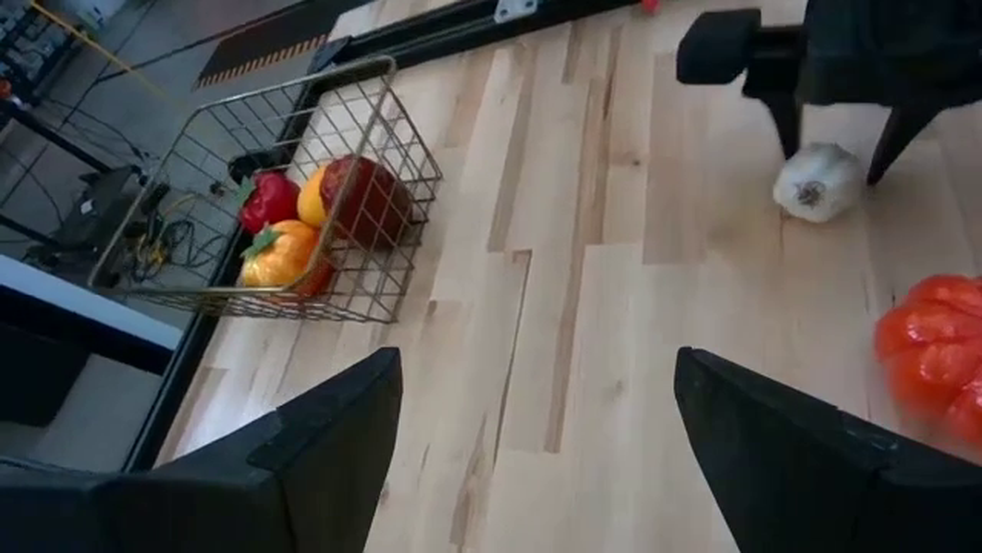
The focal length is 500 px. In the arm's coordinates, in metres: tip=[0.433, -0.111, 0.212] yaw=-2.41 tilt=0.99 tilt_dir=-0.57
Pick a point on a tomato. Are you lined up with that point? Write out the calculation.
Tomato: at (929, 331)
Going straight down, the gripper lands at: (663, 513)
Error right in the image ≈ 0.133 m
Error up in the image ≈ 0.059 m
Image right, in the arm's axes = (cos(yaw), sin(yaw)) = (cos(-2.41), sin(-2.41)) = (-0.744, -0.668)
Image up, in the arm's axes = (-sin(yaw), cos(yaw)) = (0.668, -0.744)
Move = error right × image right + error up × image up = 0.133 × (-0.744, -0.668) + 0.059 × (0.668, -0.744) = (-0.060, -0.133) m
Goal = tip + move = (0.433, -0.111) + (-0.060, -0.133) = (0.373, -0.244) m
Length of the move = √((-0.060)² + (-0.133)²) = 0.146 m
Lined up (within 0.02 m)? 0.146 ≥ 0.02, so no
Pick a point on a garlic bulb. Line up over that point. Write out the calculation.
Garlic bulb: at (820, 178)
Going straight down, the gripper lands at: (663, 513)
Error right in the image ≈ 0.128 m
Error up in the image ≈ 0.170 m
Image right, in the arm's axes = (cos(yaw), sin(yaw)) = (cos(-2.41), sin(-2.41)) = (-0.744, -0.668)
Image up, in the arm's axes = (-sin(yaw), cos(yaw)) = (0.668, -0.744)
Move = error right × image right + error up × image up = 0.128 × (-0.744, -0.668) + 0.170 × (0.668, -0.744) = (0.018, -0.212) m
Goal = tip + move = (0.433, -0.111) + (0.018, -0.212) = (0.451, -0.323) m
Length of the move = √(0.018² + (-0.212)²) = 0.213 m
Lined up before the move (within 0.02 m)? 0.213 ≥ 0.02, so no
